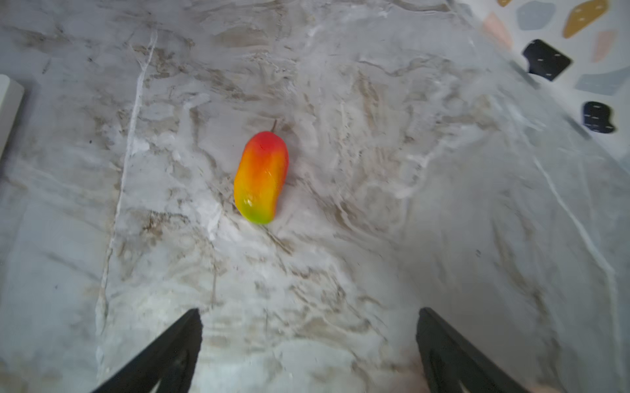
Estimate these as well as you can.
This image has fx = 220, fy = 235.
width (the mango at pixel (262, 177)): 0.04 m
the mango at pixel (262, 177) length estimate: 0.08 m
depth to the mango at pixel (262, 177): 0.19 m
